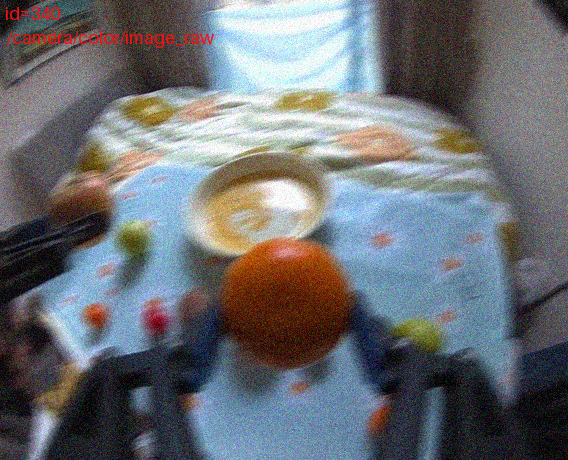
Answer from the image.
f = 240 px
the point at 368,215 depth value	31.1 cm
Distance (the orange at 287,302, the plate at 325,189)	24.4 cm
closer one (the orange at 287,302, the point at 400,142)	the orange at 287,302
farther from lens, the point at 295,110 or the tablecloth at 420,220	the point at 295,110
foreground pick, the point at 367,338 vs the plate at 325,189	the point at 367,338
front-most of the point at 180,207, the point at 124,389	the point at 124,389
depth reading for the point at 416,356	6.2 cm
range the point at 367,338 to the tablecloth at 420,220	27.8 cm
